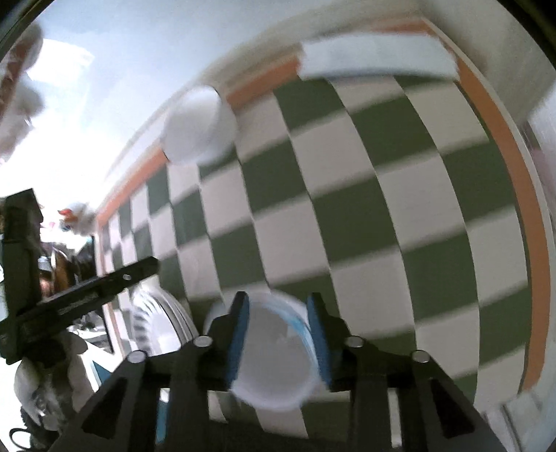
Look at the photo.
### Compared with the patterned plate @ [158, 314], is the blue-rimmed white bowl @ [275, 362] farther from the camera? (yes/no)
no

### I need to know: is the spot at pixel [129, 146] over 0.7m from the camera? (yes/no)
no

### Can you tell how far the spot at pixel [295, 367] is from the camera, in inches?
8.9in

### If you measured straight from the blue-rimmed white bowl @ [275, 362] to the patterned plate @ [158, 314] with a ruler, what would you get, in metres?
0.207m

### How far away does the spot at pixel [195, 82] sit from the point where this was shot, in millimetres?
288mm

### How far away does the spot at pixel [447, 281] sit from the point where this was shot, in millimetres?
164mm

